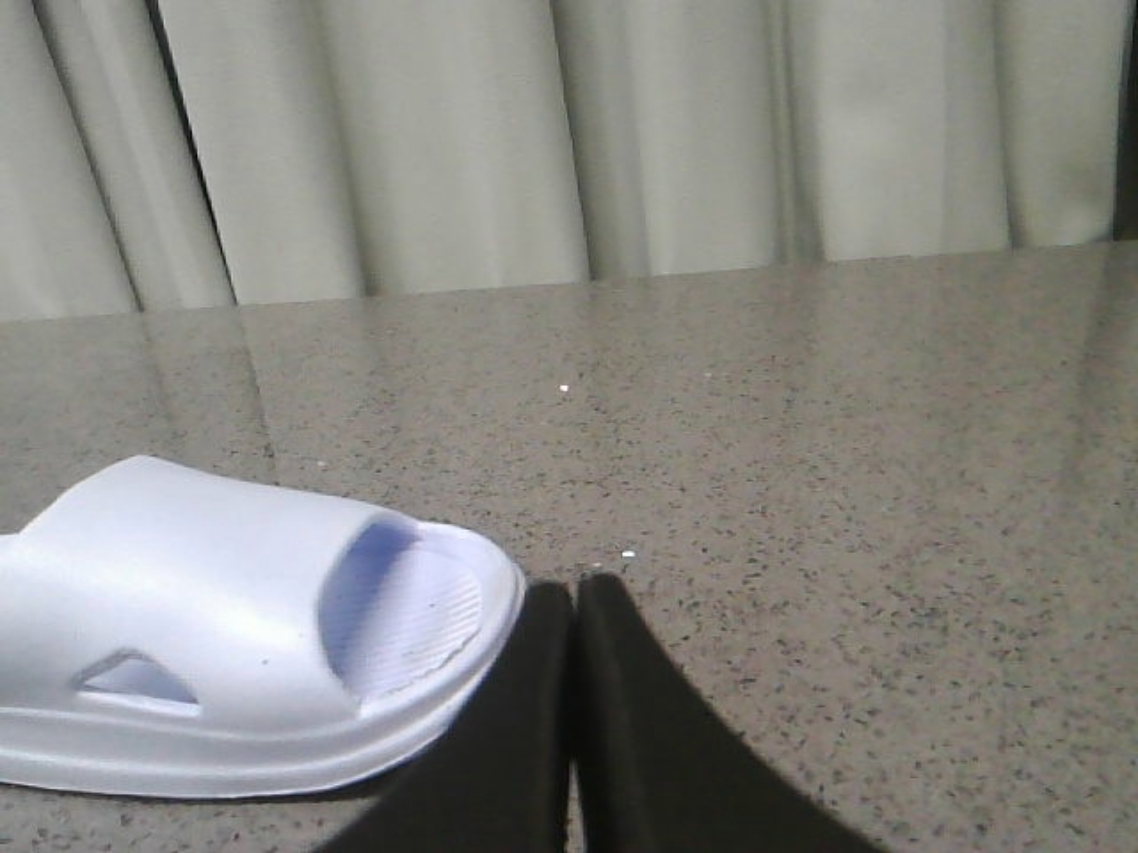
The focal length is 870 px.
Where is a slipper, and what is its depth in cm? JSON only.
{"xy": [216, 635], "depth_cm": 21.0}
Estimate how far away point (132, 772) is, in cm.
21.4
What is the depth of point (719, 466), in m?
0.35
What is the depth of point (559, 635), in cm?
9.6
